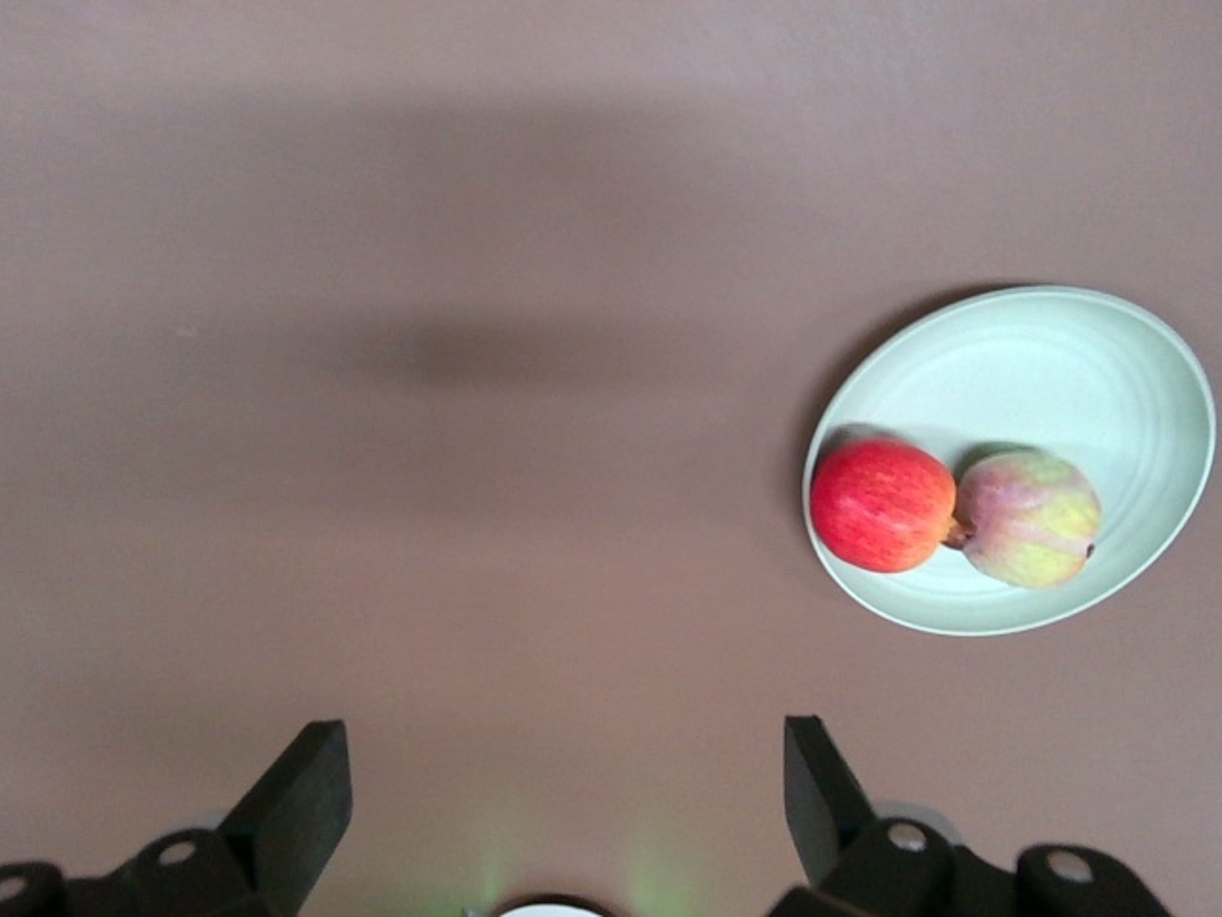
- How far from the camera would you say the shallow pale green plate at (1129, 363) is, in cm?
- Around 41.3 cm.
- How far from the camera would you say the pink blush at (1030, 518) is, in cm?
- Around 39.1 cm.
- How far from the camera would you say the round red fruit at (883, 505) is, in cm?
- Around 39.2 cm.
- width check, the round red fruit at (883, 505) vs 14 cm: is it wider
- No
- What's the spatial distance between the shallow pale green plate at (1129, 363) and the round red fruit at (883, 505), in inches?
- Around 6.6 in.
